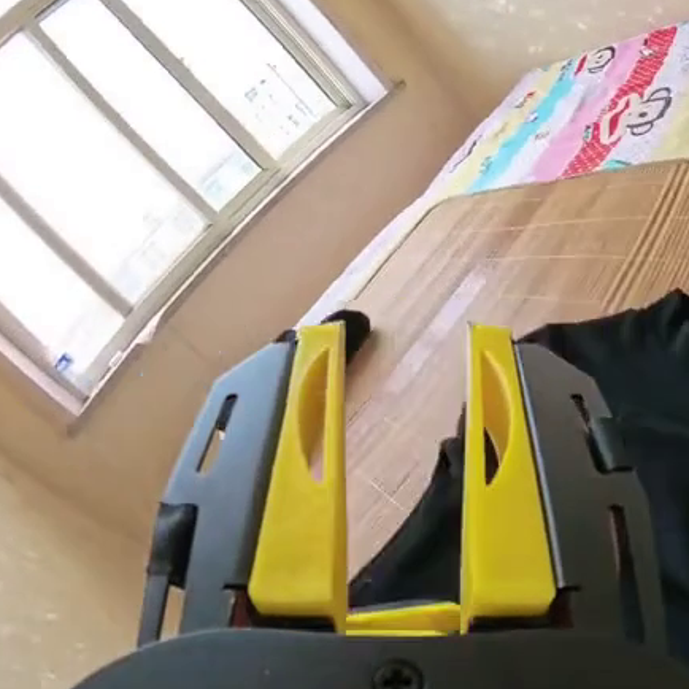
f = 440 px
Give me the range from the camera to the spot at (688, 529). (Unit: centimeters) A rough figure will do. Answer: 30 cm
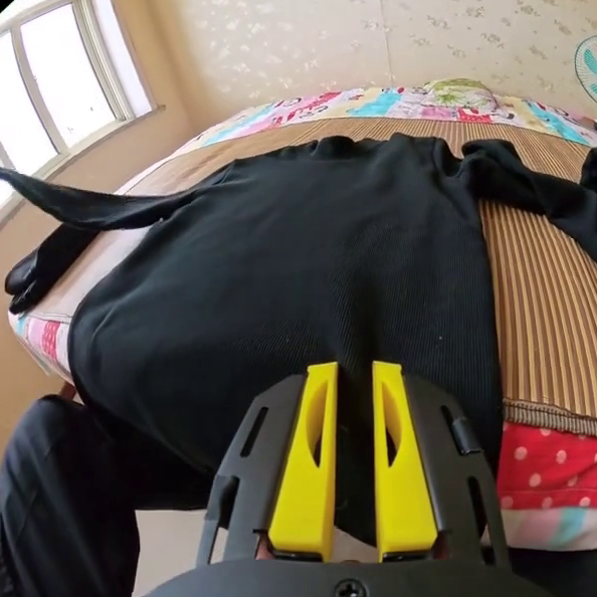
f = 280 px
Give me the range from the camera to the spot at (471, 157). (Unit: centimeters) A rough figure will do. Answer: 34 cm
